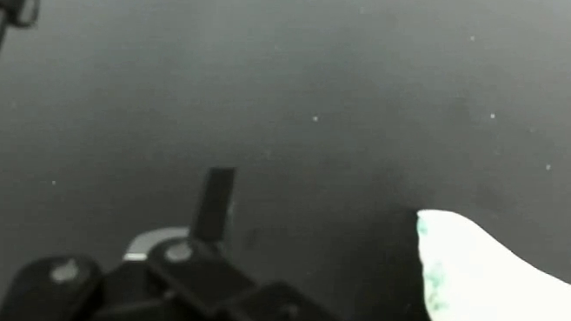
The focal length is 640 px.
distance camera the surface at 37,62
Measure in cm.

About 23.6 cm.

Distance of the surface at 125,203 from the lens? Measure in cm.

Around 24.9 cm.

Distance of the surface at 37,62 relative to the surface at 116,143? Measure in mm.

About 42 mm.

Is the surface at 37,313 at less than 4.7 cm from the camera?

no

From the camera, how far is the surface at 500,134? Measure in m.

The depth is 0.239 m.

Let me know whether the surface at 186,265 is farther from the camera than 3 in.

yes

